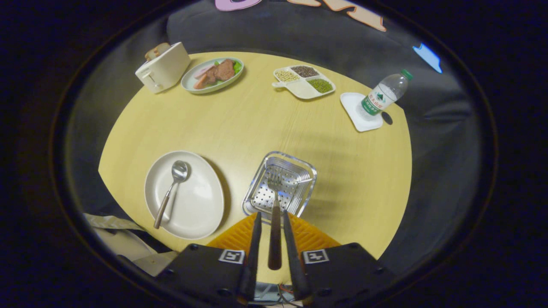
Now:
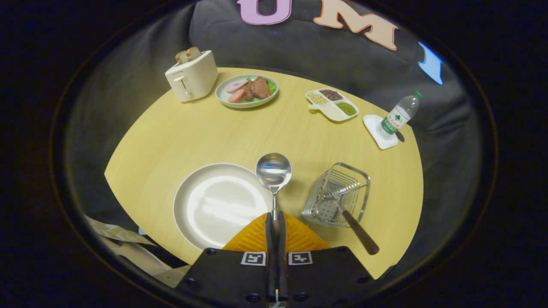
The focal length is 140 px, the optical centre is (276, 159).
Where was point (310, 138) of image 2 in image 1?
[271, 120]
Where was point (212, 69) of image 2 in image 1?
[182, 59]
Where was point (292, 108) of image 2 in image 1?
[256, 87]
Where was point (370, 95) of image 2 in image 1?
[355, 72]
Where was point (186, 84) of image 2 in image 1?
[154, 78]
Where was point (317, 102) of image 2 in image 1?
[285, 79]
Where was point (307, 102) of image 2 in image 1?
[274, 80]
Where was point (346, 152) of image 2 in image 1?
[312, 134]
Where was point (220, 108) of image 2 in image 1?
[186, 95]
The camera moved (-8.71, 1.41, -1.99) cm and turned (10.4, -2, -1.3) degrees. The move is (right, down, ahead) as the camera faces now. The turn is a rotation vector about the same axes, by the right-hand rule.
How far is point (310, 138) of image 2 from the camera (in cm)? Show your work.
In image 1: (271, 120)
Lens distortion: too large to triangulate
Depth ≈ 35.0 cm
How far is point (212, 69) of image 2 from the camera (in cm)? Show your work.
In image 1: (182, 59)
Lens distortion: too large to triangulate
Depth ≈ 39.6 cm
